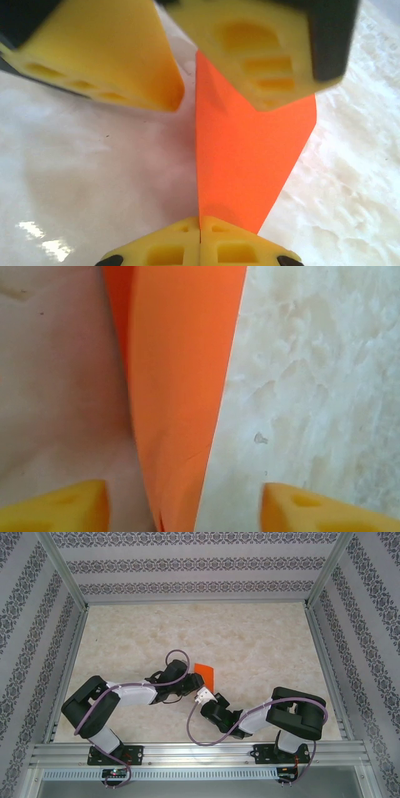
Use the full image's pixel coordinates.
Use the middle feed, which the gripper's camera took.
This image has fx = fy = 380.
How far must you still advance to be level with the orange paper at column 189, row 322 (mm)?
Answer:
59 mm
